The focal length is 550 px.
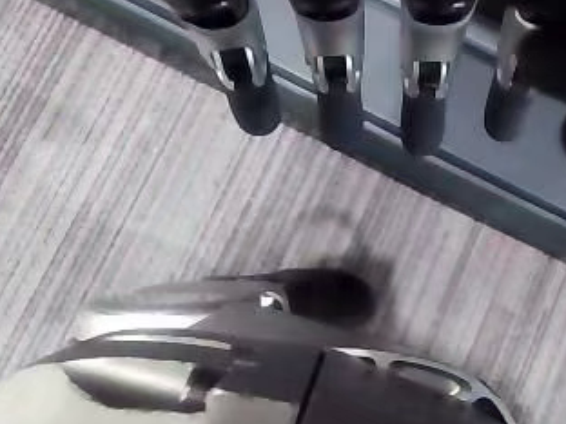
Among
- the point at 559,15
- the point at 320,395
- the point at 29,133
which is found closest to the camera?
the point at 559,15

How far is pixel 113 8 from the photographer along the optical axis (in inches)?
20.32

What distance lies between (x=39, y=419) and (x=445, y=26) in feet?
0.48

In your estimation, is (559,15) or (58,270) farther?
(58,270)

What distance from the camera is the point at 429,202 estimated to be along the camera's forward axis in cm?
58.6

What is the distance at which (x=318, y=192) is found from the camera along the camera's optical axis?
595 millimetres

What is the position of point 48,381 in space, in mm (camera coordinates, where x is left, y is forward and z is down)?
(67, 174, 50)

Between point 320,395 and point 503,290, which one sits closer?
point 320,395

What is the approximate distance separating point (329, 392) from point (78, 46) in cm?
56.9

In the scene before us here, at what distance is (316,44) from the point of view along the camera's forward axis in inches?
5.75

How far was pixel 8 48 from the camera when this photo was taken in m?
0.63

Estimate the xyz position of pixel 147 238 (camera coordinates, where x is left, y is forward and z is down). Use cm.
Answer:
(13.0, 59.6, 2.8)

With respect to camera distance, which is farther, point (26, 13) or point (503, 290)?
point (26, 13)

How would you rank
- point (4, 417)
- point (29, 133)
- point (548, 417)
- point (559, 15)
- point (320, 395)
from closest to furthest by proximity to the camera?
point (559, 15)
point (320, 395)
point (4, 417)
point (548, 417)
point (29, 133)

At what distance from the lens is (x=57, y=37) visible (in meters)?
0.63

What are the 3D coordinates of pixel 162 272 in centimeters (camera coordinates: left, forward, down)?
(11.7, 58.9, 6.3)

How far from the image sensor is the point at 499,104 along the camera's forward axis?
0.504 ft

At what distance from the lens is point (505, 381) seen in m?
0.55

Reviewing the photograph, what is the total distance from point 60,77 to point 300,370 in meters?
0.55

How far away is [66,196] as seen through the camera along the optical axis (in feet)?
1.99

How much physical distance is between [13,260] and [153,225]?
0.13 metres

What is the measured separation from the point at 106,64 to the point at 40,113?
0.08 m

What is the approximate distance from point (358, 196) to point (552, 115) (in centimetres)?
21.5
